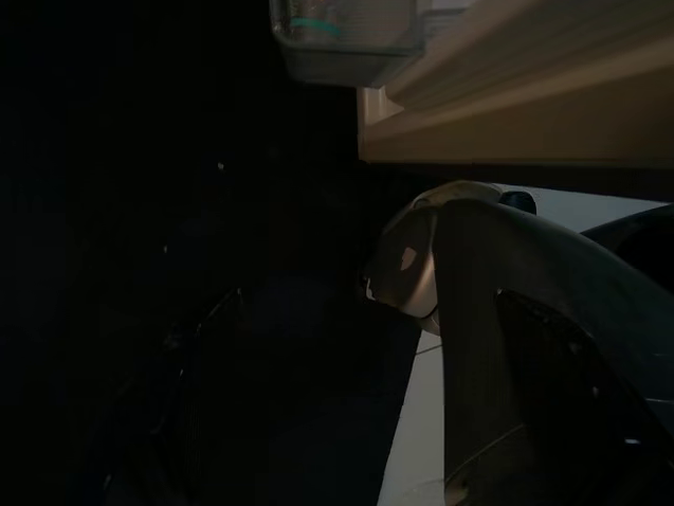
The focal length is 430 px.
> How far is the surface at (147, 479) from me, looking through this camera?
approx. 6.7 cm
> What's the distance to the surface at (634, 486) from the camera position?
approx. 7.1 cm
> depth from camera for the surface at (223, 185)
approx. 59.0 cm
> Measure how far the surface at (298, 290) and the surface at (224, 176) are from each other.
approx. 19.2 cm
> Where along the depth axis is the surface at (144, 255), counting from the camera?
approx. 59.9 cm
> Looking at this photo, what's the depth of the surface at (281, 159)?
approx. 58.5 cm
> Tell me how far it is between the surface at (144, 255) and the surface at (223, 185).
approx. 15.0 cm
